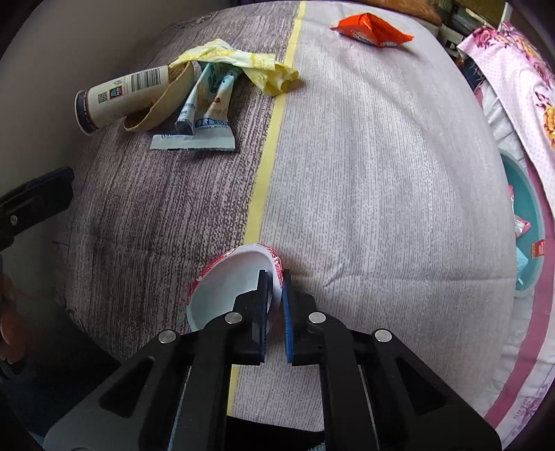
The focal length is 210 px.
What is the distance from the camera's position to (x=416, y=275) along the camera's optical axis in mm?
120

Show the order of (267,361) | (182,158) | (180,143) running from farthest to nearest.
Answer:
(182,158)
(180,143)
(267,361)

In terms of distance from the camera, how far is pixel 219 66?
0.154m

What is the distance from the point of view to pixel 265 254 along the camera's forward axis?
11.9 cm

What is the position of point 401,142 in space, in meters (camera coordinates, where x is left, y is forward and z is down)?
(-0.105, 0.143, -0.067)

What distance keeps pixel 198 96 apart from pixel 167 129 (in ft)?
0.208

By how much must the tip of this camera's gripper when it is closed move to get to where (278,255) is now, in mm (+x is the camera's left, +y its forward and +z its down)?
(-2, 6, -17)

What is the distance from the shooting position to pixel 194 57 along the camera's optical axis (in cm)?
14.2

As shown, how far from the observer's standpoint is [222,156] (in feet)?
0.529

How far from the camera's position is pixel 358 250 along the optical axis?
130 mm

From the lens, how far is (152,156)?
0.582 ft

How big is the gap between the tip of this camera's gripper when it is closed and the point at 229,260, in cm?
3.2

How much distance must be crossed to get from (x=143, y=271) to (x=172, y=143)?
0.107 metres

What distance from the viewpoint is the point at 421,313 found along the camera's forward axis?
0.368 ft

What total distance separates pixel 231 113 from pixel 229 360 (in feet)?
0.616

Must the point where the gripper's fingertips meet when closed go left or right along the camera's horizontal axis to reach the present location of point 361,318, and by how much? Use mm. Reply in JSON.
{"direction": "right", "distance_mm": 54}

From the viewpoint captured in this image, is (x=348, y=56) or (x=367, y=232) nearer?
(x=367, y=232)

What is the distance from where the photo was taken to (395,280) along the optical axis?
122 mm

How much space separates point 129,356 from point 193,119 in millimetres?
214

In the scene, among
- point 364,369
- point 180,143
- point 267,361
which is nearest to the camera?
point 364,369

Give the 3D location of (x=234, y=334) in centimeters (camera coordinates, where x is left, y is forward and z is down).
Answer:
(1.5, 7.1, 4.1)

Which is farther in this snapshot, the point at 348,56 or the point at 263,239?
the point at 348,56

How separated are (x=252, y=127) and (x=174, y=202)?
9.0 cm

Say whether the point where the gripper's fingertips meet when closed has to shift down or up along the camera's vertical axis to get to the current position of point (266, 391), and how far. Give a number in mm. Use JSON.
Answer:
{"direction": "down", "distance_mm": 79}

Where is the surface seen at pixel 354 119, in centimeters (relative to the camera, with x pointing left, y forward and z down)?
(-6.7, 15.5, -8.7)

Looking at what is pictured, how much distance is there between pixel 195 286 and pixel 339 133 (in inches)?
6.12

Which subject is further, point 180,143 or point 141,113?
point 141,113
